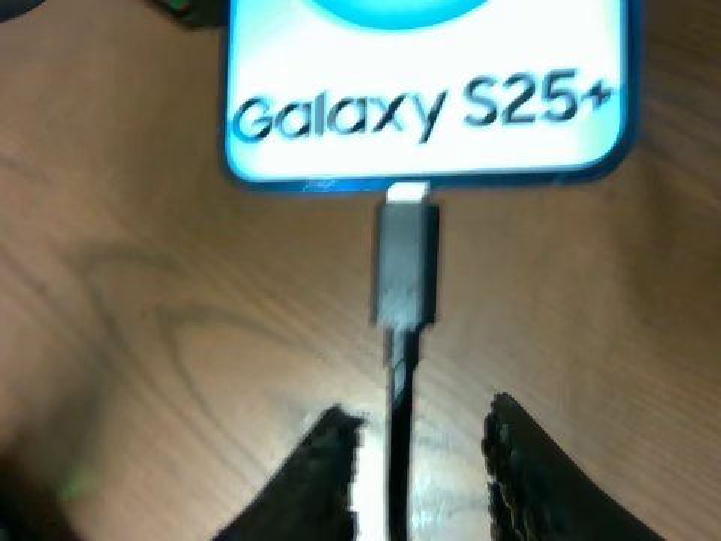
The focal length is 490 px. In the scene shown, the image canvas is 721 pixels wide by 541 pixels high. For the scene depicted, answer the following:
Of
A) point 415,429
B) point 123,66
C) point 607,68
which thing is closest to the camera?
point 607,68

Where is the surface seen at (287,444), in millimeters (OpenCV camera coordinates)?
(-43, 104, 298)

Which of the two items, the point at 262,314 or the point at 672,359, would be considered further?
the point at 262,314

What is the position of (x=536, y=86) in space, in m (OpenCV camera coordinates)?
(0.029, -0.030, 0.077)

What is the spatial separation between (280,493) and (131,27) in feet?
1.406

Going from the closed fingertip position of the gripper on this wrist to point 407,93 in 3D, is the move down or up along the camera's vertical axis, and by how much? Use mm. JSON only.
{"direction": "up", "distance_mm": 64}

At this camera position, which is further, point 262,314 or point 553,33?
point 262,314

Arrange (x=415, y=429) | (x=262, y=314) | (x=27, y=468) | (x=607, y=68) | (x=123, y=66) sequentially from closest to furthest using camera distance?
(x=607, y=68) → (x=415, y=429) → (x=262, y=314) → (x=27, y=468) → (x=123, y=66)

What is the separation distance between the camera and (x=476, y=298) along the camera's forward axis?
27.1 centimetres

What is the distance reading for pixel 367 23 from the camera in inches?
3.32

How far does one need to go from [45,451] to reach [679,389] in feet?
1.332

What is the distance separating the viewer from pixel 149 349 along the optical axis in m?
0.342

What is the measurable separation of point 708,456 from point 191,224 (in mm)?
334

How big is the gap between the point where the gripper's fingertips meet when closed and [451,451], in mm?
186

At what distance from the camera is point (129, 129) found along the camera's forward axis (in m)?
0.378

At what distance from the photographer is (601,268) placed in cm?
25.0

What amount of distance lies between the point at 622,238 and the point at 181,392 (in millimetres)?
286

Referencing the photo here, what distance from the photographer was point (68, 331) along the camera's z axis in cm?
36.9

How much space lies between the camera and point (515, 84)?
0.254 ft

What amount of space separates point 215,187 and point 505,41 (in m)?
0.294

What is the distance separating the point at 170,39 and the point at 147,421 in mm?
277

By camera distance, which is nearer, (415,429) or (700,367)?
(700,367)

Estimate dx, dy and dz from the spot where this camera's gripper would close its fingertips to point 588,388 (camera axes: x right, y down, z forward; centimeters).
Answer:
(11.0, 2.7, 15.0)

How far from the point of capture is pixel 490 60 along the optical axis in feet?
0.257

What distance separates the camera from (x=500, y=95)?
0.255ft

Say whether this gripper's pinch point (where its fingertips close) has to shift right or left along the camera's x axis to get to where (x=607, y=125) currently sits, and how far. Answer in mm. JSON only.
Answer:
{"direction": "right", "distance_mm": 31}

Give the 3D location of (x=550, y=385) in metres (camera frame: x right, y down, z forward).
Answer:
(0.101, 0.061, 0.251)
